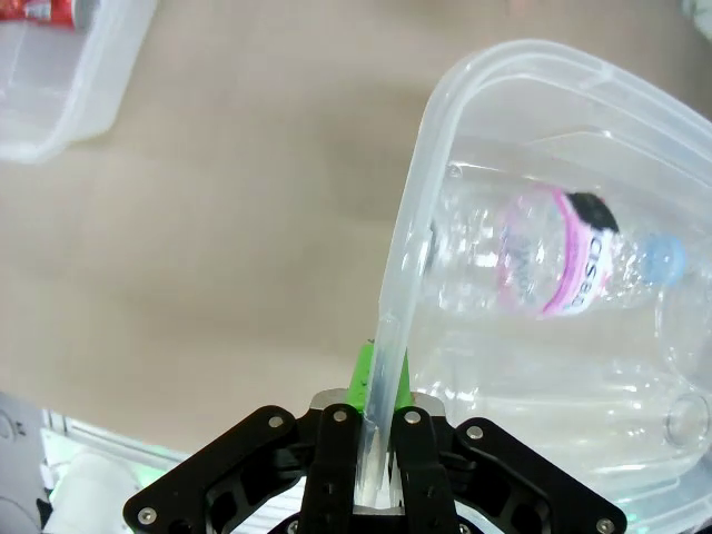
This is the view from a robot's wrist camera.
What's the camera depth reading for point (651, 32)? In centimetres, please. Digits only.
28.6

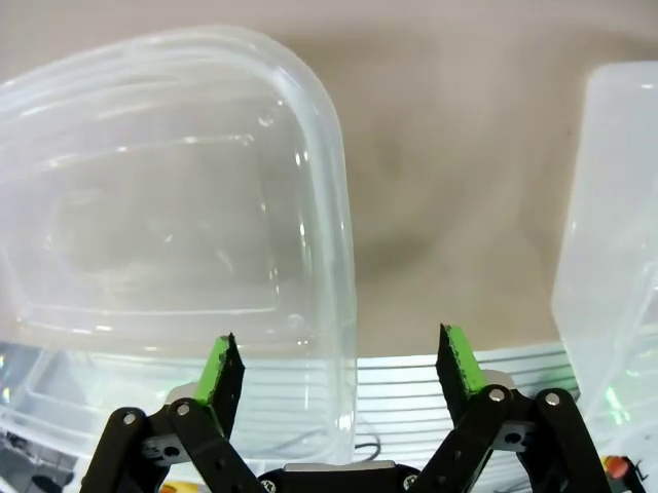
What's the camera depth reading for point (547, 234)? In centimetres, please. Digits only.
19.9

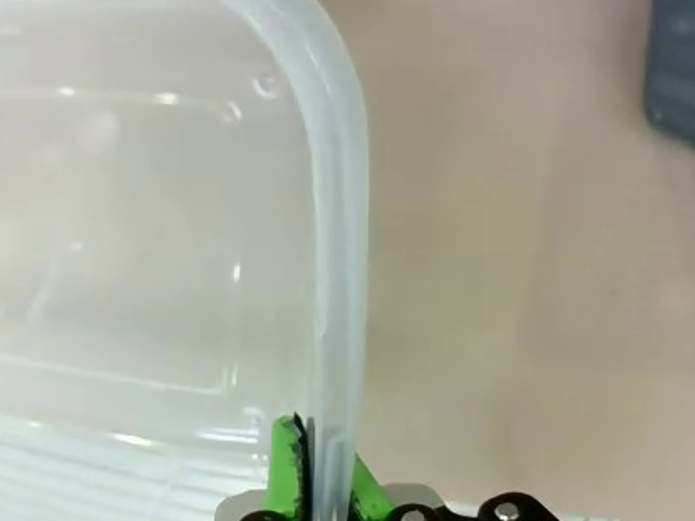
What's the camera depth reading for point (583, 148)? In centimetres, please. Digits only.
32.1

